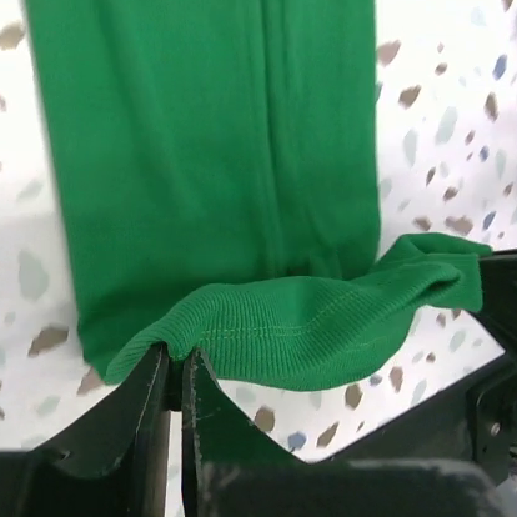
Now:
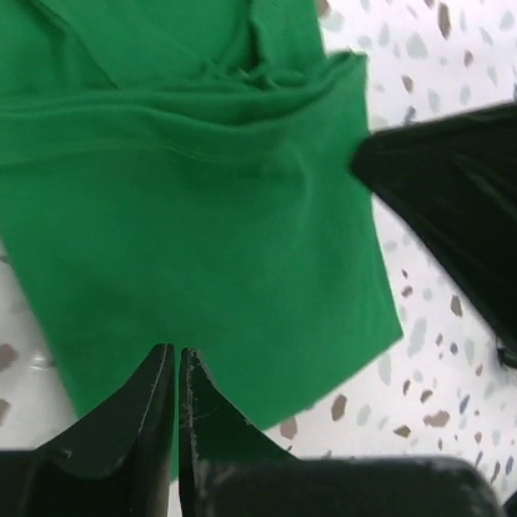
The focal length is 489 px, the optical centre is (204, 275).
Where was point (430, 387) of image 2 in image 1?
[455, 187]
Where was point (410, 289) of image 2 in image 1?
[444, 67]
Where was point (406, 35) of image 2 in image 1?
out of view
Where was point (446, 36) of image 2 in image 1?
out of view
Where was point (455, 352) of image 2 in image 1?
[484, 158]
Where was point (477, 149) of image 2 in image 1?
moved
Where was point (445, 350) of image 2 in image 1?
[474, 151]
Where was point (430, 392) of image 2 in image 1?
[454, 192]
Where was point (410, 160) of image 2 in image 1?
moved
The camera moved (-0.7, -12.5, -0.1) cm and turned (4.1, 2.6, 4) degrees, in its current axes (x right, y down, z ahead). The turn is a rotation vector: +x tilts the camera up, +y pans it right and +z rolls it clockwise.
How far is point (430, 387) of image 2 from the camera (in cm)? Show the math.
Same point in image 1: (455, 187)
Lens distortion: small
Corrected for the turn = (455, 187) rotated by (-4.1, -2.6, -4) degrees = (420, 208)
Disparity in y = 208 - 387 = -179 px
Pixels from centre = 208 - 275 = -67 px
Depth = (focal length * move down - pixels from centre * move ahead) / disparity = (489 * (-12.5) - (-67) * (-0.1)) / (-179) = (-6112.5 - 6.7) / (-179) = -6119.2 / (-179) = 34.2 cm
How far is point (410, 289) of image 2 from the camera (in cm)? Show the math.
Same point in image 1: (444, 67)
Lens distortion: small
Corrected for the turn = (444, 67) rotated by (-4.1, -2.6, -4) degrees = (398, 96)
Disparity in y = 96 - 289 = -193 px
Pixels from centre = 96 - 275 = -179 px
Depth = (focal length * move down - pixels from centre * move ahead) / disparity = (489 * (-12.5) - (-179) * (-0.1)) / (-193) = (-6112.5 - 17.9) / (-193) = -6130.4 / (-193) = 31.8 cm
